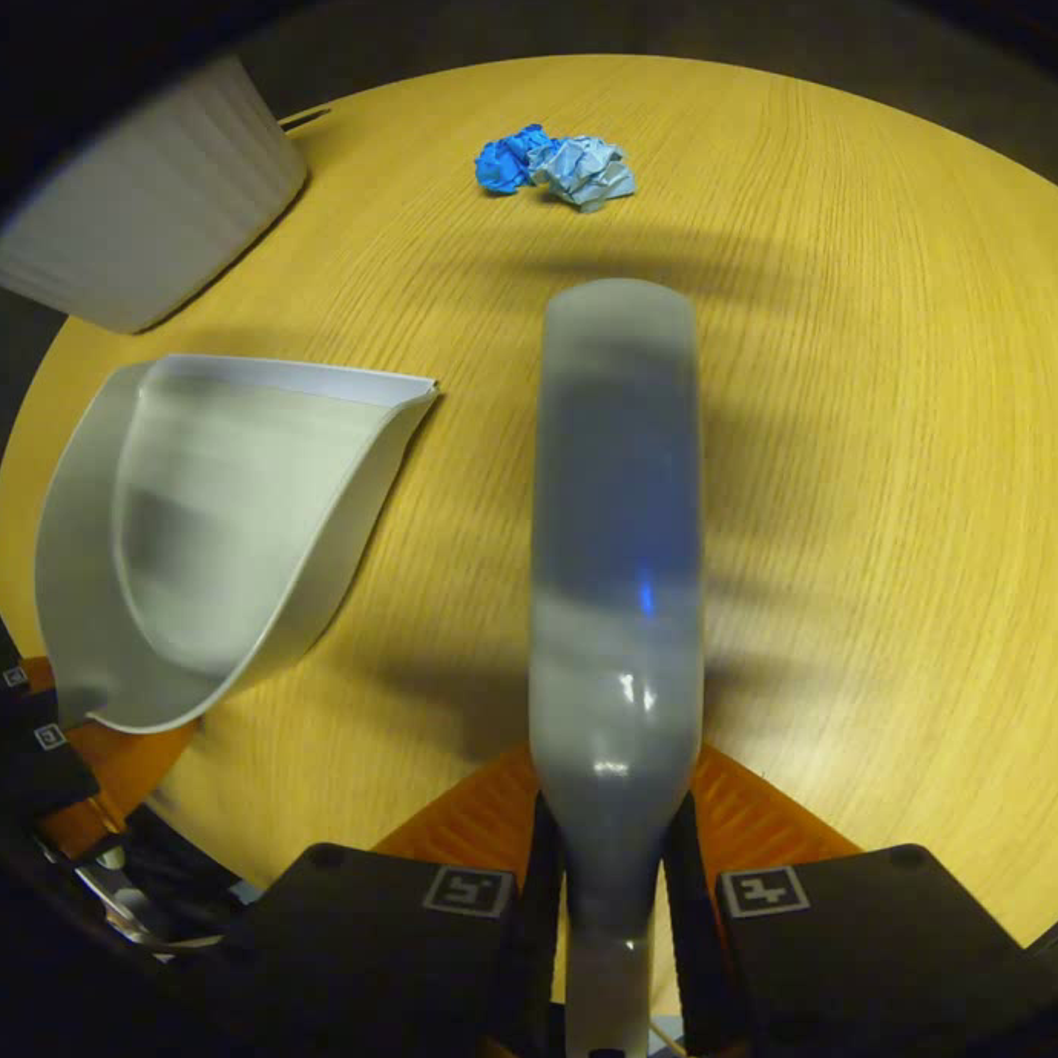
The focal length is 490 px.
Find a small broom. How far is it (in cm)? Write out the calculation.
Position in the image: (614, 560)
Edge pixels: (529, 684), (703, 684)
Span in the image = 703 - 529 = 174 px
True span ≈ 3.7 cm
Distance from the camera = focal length * true span / span in the image = 490 * 3.7 / 174 = 10.4 cm
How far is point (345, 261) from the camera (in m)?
0.161
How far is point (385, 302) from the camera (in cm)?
15.6
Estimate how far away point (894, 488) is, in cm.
13.3
